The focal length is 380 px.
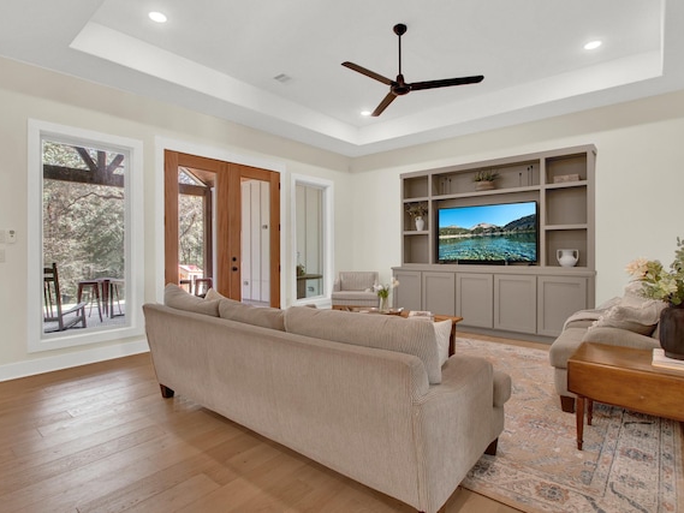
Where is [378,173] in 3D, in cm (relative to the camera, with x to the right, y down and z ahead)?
(65, -150, 693)

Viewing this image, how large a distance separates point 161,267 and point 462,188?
4.36m

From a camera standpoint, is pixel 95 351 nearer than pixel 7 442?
No

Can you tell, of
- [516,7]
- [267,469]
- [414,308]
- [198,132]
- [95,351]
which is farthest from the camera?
[414,308]

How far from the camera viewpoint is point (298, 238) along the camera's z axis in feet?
21.3

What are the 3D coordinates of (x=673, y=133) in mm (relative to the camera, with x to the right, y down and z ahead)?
(3710, -1371, 4220)

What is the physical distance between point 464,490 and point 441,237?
14.5 ft

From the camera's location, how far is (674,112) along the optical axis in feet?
13.8

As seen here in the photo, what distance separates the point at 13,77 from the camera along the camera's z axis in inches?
142

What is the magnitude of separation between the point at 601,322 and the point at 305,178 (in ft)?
15.6

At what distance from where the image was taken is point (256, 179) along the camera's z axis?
18.7ft

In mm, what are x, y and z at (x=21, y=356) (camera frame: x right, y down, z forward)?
(-3017, 938, 3681)

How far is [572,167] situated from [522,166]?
628mm

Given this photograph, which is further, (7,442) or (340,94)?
(340,94)

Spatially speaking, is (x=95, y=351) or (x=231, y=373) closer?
(x=231, y=373)

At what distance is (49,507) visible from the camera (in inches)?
70.2

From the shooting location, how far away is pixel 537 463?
6.71 feet

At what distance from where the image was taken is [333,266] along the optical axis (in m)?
6.92

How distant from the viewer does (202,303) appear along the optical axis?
2714 millimetres

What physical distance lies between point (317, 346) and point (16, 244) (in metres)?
3.52

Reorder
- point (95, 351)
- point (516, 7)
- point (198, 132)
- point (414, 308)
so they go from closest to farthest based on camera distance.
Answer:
1. point (516, 7)
2. point (95, 351)
3. point (198, 132)
4. point (414, 308)

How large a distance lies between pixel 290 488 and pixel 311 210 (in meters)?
5.24

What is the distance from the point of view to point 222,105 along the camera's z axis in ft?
15.4
